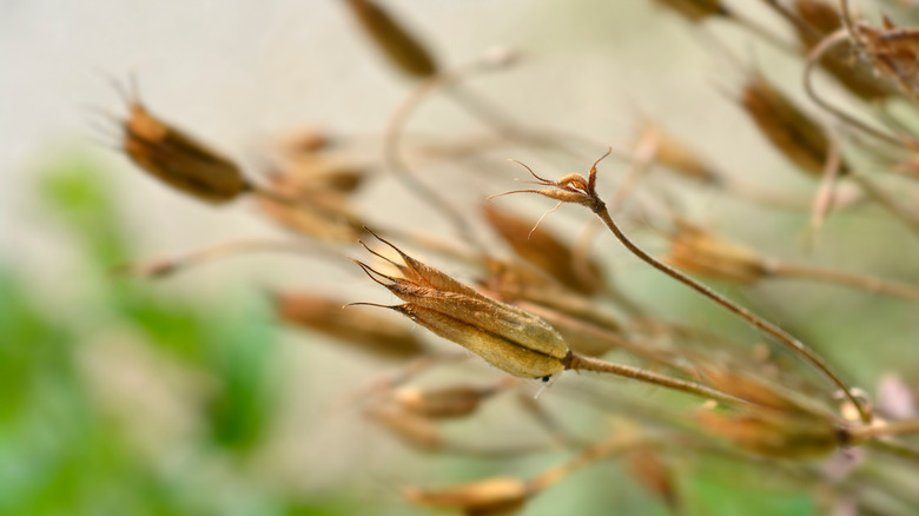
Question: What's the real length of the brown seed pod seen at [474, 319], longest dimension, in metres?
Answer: ~0.022 m

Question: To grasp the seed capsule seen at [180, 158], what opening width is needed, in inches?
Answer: ~0.3 in

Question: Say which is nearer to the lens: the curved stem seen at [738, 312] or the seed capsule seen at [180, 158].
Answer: the curved stem

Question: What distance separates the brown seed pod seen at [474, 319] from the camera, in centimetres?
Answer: ~14.1 cm

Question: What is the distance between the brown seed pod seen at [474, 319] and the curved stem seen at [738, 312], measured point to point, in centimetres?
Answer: ~2.8 cm

